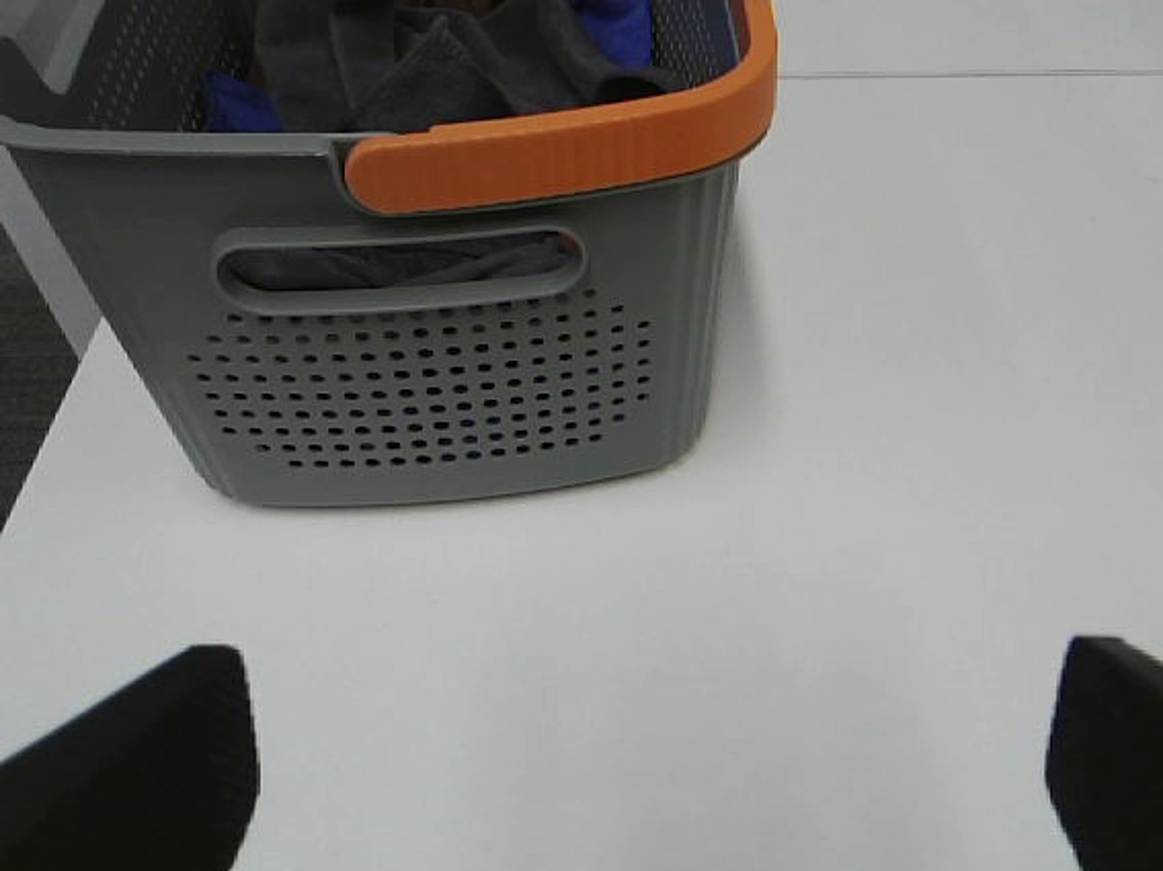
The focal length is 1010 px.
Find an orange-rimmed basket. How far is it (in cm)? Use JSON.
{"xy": [554, 171], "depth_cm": 31.1}
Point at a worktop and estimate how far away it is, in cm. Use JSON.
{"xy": [921, 410], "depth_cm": 49.4}
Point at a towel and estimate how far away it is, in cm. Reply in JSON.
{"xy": [419, 74], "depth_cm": 46.0}
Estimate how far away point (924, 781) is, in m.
0.371
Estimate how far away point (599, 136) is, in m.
0.306
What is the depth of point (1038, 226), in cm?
59.4
